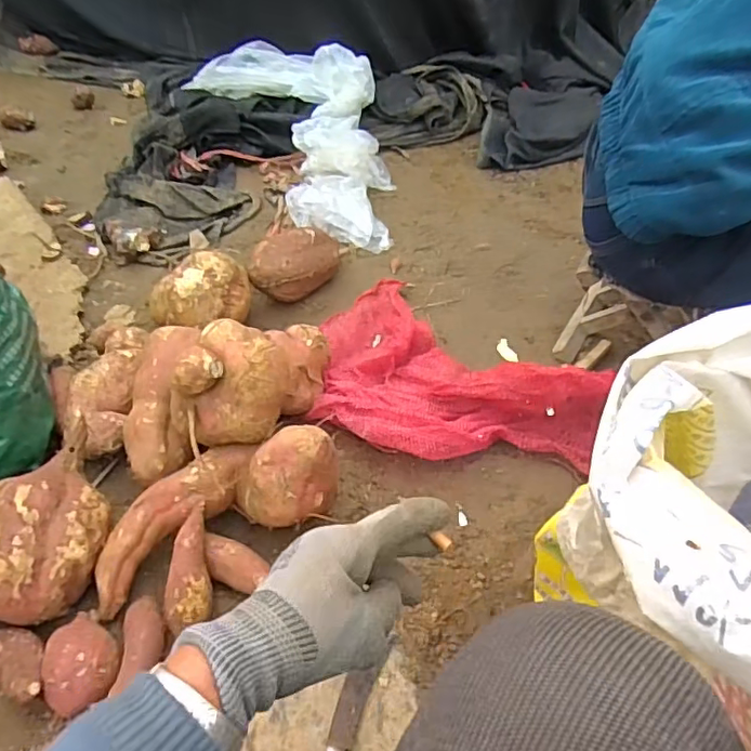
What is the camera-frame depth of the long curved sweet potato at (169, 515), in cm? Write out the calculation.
Edge pixels: (97, 598), (257, 446)
True size across the line of sight ~ 28.4 cm
Size in pixels = sqrt((257 - 97)**2 + (598 - 446)**2) = 221 px
Focal length ~ 610 px
Depth = focal length * true size / size in pixels = 610 * 28.4 / 221 = 78.4 cm
